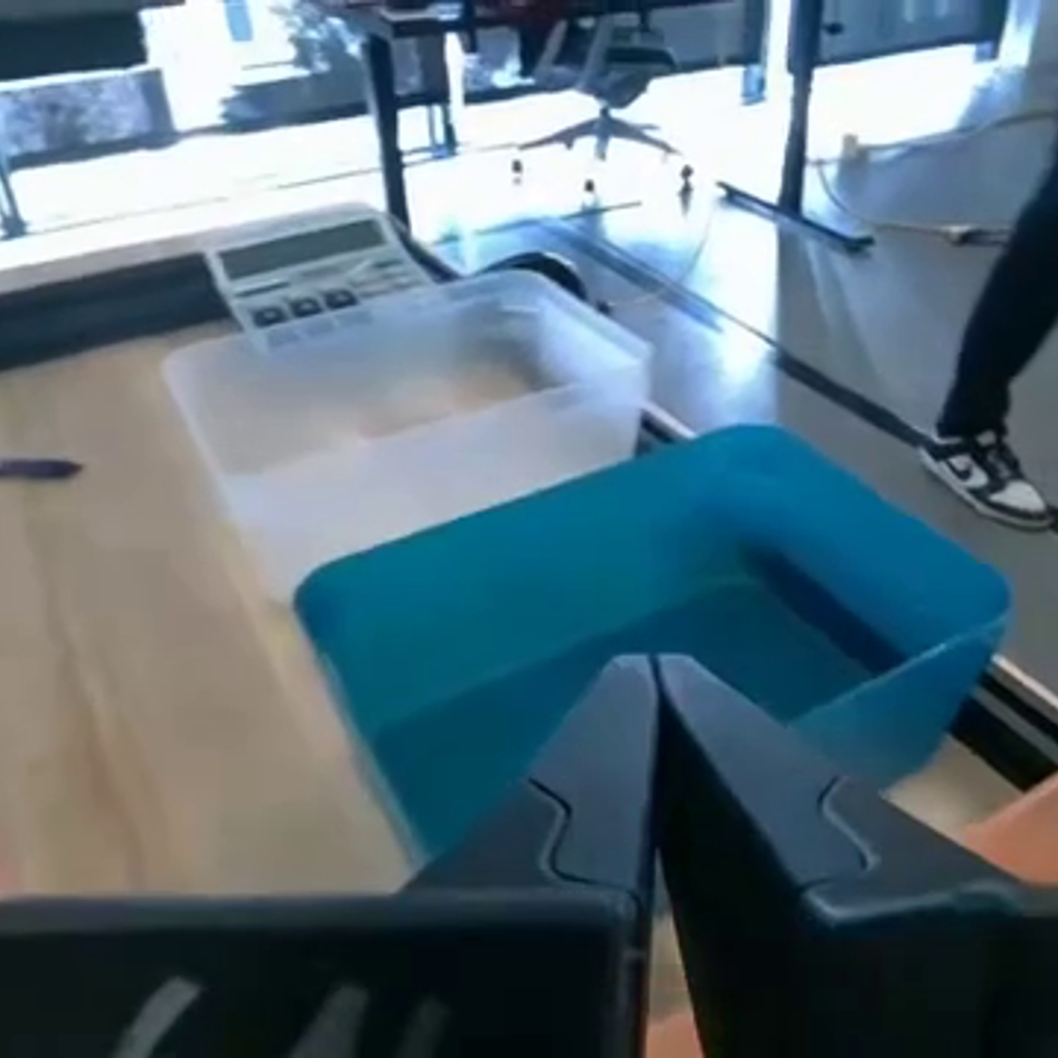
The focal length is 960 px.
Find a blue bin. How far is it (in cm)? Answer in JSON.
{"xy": [718, 553], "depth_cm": 36.9}
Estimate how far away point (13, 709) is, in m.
0.333
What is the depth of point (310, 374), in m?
0.455
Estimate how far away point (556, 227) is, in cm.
327.2
